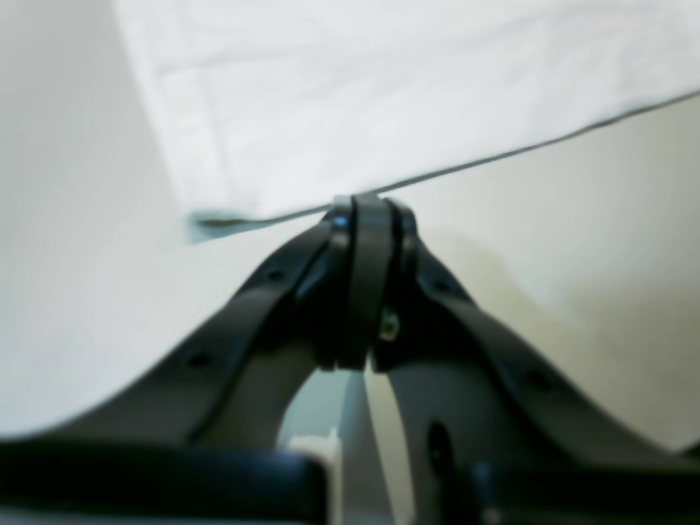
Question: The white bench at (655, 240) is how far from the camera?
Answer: approximately 17.1 cm

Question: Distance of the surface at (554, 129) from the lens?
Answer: approximately 18.1 cm

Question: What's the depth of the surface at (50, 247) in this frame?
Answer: approximately 16.0 cm

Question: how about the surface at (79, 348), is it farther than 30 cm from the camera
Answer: no

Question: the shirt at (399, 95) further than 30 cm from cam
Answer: no

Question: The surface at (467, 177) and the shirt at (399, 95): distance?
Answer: approximately 4.9 cm

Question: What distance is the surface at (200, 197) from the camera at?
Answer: approximately 16.2 cm

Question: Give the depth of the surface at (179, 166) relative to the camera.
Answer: approximately 16.7 cm

